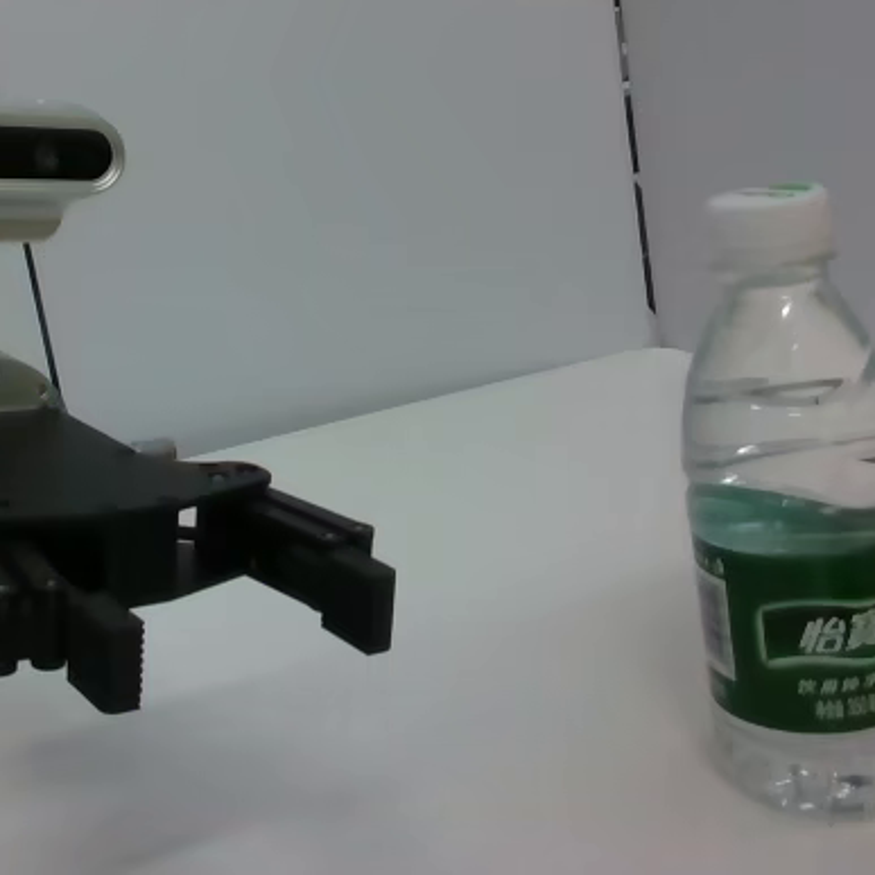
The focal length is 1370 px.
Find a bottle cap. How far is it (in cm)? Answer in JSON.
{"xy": [772, 224], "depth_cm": 36.5}
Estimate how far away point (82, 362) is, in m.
0.861
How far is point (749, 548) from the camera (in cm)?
38.0
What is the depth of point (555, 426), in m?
0.793
